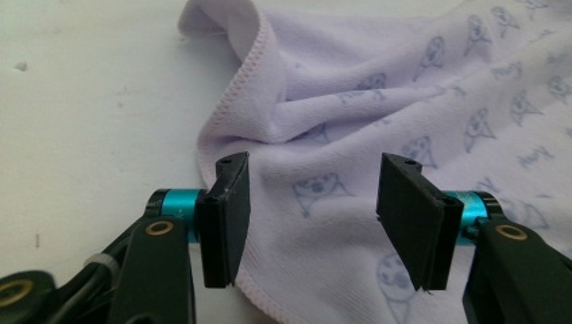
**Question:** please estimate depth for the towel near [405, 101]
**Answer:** Approx. 13.8 centimetres.

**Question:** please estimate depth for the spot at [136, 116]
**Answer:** Approx. 14.6 centimetres.

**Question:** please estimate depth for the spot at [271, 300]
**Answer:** Approx. 8.8 centimetres.

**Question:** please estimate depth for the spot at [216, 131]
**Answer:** Approx. 10.6 centimetres.

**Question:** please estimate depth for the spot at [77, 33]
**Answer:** Approx. 17.4 centimetres.

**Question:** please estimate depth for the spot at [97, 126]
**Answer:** Approx. 13.9 centimetres.

